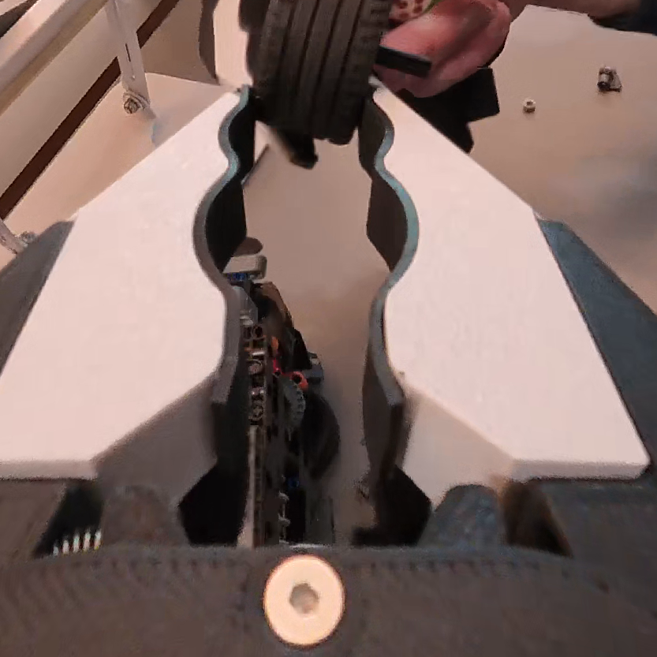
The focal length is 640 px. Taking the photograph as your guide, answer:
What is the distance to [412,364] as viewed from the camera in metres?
0.076

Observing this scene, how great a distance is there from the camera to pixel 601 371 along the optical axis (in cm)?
7.6

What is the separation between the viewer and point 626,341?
0.260 feet

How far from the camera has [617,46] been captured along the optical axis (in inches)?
15.86

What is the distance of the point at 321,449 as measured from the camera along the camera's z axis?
333 mm

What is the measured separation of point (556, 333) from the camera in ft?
0.261

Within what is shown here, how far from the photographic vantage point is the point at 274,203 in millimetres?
419

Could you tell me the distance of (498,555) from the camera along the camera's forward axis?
0.059 m
